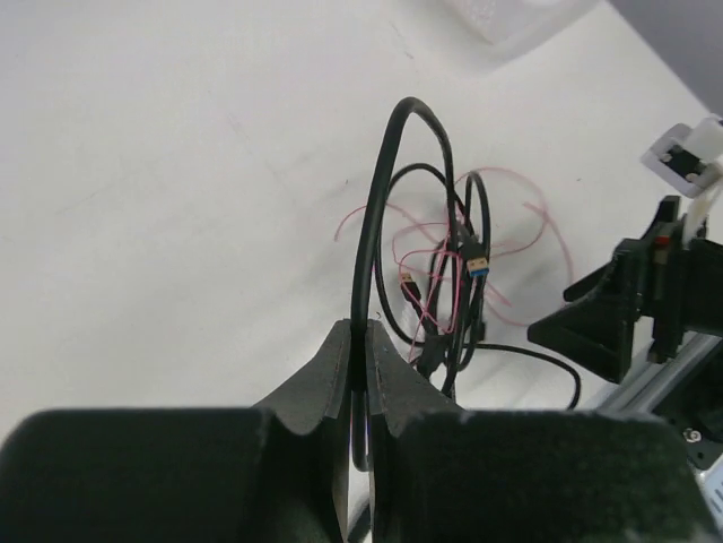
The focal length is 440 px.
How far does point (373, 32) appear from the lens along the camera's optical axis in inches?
20.43

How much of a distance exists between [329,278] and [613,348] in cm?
25.3

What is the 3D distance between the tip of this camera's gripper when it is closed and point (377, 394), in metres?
0.07

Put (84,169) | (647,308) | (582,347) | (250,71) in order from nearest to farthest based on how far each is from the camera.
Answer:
1. (647,308)
2. (582,347)
3. (84,169)
4. (250,71)

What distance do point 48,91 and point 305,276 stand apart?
1.086ft

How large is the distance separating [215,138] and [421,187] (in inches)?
8.89

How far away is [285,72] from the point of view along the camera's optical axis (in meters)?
0.49

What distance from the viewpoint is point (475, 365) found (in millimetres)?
431

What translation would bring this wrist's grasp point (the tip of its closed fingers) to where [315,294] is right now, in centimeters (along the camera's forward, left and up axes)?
(28.1, 3.0, 0.9)

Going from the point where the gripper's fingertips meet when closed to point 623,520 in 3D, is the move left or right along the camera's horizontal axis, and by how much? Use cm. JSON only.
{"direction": "right", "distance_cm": 1.9}

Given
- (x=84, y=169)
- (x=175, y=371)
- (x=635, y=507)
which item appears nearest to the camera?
(x=635, y=507)

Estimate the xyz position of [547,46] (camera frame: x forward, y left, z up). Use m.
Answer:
(0.546, -0.260, 0.310)

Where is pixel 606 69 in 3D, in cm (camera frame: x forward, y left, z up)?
(54.8, -33.9, 28.4)

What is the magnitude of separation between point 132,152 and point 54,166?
2.91 inches

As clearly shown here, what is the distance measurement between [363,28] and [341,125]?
140 mm

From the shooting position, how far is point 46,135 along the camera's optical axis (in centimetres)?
44.2

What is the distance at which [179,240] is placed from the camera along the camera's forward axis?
42.9 centimetres

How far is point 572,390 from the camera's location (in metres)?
0.44

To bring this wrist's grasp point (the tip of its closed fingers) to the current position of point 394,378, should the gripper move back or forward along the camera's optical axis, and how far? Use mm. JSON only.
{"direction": "back", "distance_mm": 58}

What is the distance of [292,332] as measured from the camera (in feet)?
1.38

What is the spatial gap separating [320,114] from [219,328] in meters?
0.26

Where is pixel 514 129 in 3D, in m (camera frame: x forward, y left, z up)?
(0.505, -0.198, 0.186)

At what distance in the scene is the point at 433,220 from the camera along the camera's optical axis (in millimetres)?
465

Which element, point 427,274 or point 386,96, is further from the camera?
point 386,96

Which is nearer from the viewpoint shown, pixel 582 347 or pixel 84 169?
pixel 582 347

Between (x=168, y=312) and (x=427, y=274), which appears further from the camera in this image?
(x=427, y=274)

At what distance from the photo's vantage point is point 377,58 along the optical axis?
51.0 cm
